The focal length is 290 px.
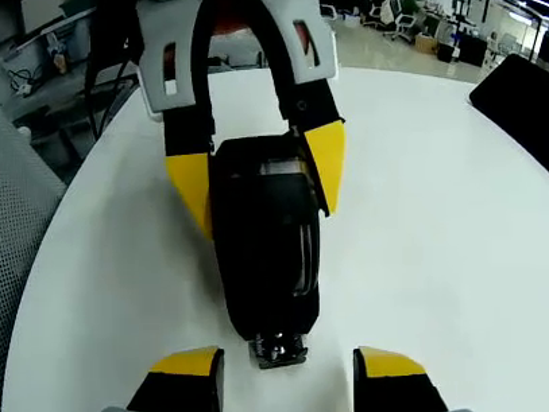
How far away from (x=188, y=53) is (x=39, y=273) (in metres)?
0.203

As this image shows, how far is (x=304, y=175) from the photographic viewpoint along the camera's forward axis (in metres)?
0.110

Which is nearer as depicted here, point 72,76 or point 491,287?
point 491,287

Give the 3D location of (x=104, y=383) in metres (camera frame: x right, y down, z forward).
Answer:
(-0.098, 0.100, 0.119)

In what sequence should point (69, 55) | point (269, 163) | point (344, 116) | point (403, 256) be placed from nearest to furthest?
1. point (269, 163)
2. point (403, 256)
3. point (344, 116)
4. point (69, 55)

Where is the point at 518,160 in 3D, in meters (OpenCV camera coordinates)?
(0.315, -0.062, 0.268)

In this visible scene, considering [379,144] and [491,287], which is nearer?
[491,287]

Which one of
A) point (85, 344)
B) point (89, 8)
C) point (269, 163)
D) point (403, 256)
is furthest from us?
point (89, 8)

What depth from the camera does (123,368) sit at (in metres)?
0.127

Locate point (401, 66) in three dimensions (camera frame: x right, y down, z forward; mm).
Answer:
(1449, -1625, 2797)

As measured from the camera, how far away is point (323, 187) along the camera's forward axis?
137 millimetres

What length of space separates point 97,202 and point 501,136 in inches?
19.77

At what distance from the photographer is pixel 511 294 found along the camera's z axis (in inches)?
5.78

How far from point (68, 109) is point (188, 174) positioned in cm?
144.1

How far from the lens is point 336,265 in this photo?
17.6 cm

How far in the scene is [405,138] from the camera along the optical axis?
0.286 m

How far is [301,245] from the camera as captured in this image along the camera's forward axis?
105 mm

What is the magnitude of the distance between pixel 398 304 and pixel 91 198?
268mm

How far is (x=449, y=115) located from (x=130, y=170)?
1.355 ft

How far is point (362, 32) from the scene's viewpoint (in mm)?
4007

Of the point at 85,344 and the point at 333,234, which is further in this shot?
the point at 333,234

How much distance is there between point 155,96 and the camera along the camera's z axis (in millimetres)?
117

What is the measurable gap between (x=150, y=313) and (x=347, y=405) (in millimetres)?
124
